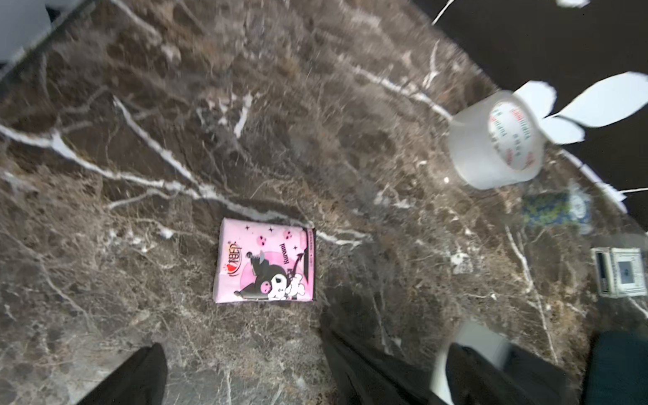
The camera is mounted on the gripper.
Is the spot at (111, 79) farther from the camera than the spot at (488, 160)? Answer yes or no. No
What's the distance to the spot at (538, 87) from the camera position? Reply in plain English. Looking through the camera, the spot at (538, 87) is about 0.417 metres away.
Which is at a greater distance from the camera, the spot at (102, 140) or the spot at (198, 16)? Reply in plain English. From the camera's viewpoint, the farther of the spot at (102, 140) and the spot at (198, 16) is the spot at (198, 16).
